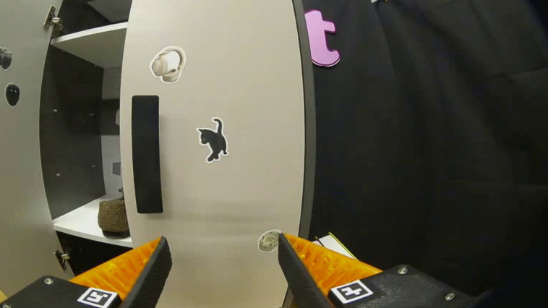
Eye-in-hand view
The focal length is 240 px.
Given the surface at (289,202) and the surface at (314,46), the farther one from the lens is the surface at (314,46).
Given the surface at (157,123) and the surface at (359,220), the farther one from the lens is the surface at (359,220).
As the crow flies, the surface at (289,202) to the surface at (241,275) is 15.1 cm.
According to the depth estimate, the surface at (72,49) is 34.1 cm from the camera.
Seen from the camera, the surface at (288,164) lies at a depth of 30.9 cm.
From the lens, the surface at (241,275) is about 31.2 cm away.
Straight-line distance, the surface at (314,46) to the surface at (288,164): 73.0 cm.
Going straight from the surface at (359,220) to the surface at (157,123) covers 91.3 cm.
